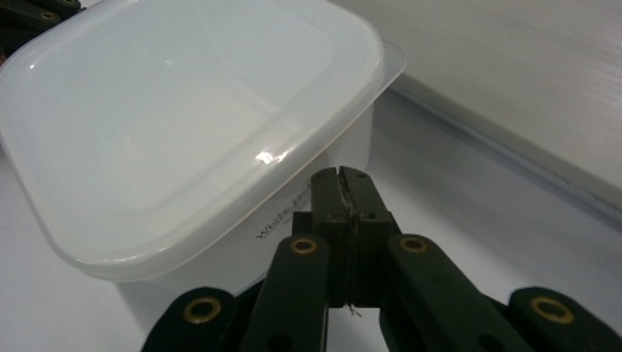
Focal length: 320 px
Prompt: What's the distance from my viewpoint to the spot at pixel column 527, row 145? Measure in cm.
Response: About 13.0cm.

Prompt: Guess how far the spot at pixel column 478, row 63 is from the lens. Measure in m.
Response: About 0.152m.

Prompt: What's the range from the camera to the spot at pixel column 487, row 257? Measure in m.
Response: About 0.123m.

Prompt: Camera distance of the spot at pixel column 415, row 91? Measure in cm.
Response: About 15.6cm.

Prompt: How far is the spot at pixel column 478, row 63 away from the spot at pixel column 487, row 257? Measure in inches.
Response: About 3.6in.

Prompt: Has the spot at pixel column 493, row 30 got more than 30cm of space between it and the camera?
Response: No.

